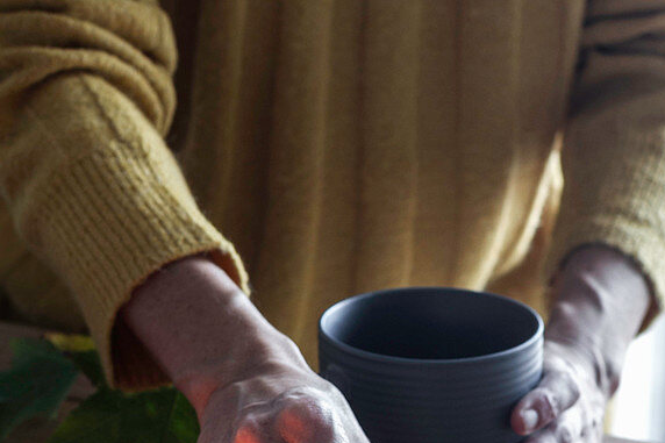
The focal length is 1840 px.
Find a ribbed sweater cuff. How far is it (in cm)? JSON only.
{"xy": [123, 245], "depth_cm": 86.9}
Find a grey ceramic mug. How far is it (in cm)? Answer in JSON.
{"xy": [435, 394], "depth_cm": 82.8}
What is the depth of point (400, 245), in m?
1.139
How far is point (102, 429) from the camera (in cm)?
89.7
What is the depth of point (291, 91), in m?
1.075
